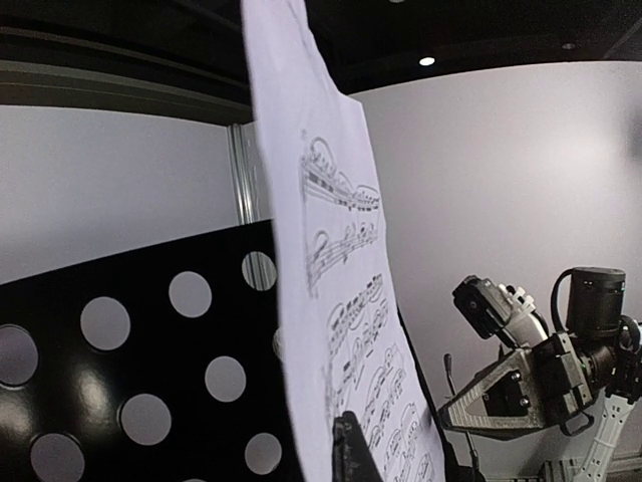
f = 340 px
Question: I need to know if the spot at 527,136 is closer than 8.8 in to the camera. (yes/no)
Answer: No.

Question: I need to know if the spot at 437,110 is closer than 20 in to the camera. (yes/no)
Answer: No.

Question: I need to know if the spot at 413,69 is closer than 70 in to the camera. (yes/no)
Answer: No.

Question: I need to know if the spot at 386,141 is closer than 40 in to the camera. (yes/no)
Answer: Yes.

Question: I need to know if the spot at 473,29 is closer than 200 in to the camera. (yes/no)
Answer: Yes.

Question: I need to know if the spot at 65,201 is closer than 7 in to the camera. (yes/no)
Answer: No.

